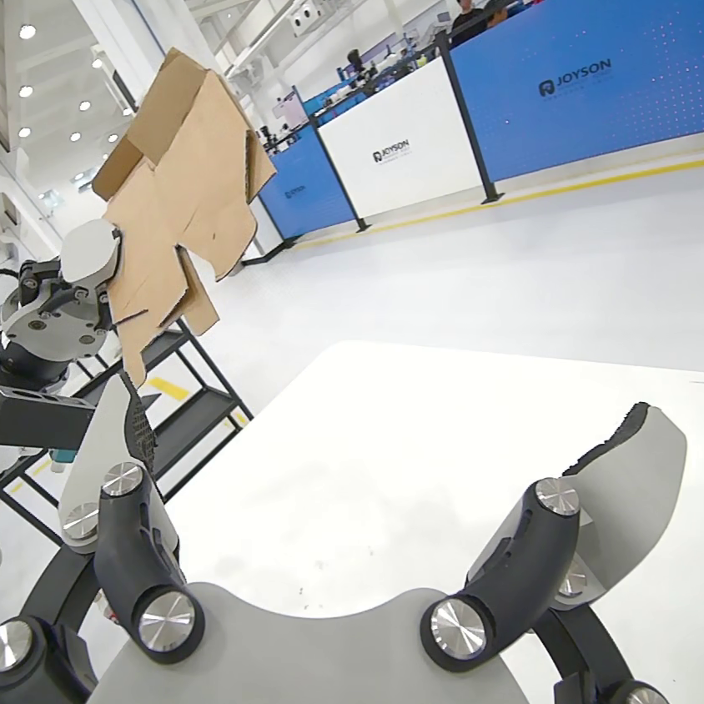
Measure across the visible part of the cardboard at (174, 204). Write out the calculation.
Real size ≈ 16.5 cm
Edge pixels: (118, 333), (227, 85)
Size in pixels = √((227 − 118)² + (333 − 85)²) = 271 px
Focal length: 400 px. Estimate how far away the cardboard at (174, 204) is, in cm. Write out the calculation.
Depth = focal length × real size ÷ size in pixels = 400 × 16.5 ÷ 271 = 24.4 cm
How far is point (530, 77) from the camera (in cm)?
225.4
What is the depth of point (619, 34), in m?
1.825
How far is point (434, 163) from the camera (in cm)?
306.2
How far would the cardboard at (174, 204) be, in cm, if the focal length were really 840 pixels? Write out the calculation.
Depth = focal length × real size ÷ size in pixels = 840 × 16.5 ÷ 271 = 51.1 cm
